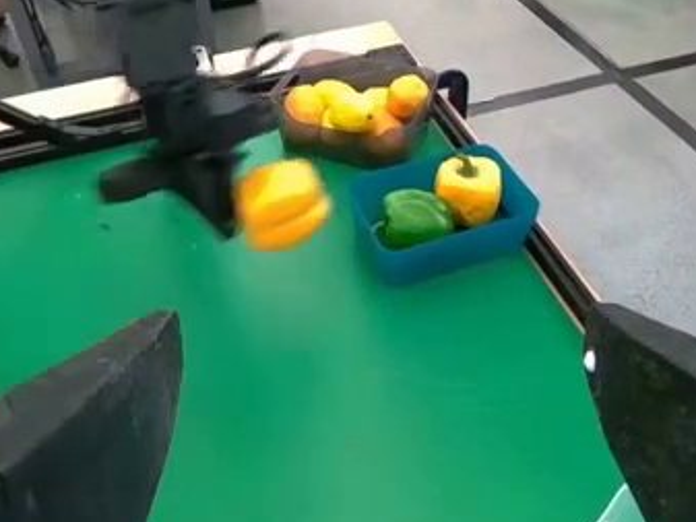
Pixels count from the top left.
Out of the spot at (333, 64) and the spot at (453, 399), the one further from the camera is the spot at (333, 64).
The z-distance from the camera to the spot at (176, 273) is 76.5 centimeters.
Between the spot at (476, 364) and the spot at (312, 83), the one closer to the camera is the spot at (476, 364).
Comparing how far the spot at (515, 184) and the spot at (533, 502) are from the camera, the farther is the spot at (515, 184).
The direct distance between the spot at (533, 502) and the spot at (176, 273) works out to 44.0 centimeters.
The segment joining the spot at (312, 83) and the spot at (453, 399) has a length of 49.6 centimeters.
